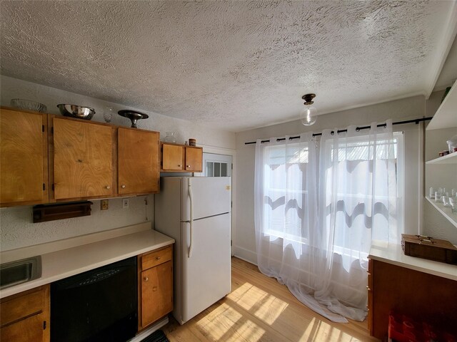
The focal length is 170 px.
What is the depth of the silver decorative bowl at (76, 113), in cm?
157.7
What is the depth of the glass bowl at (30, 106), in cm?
140.2
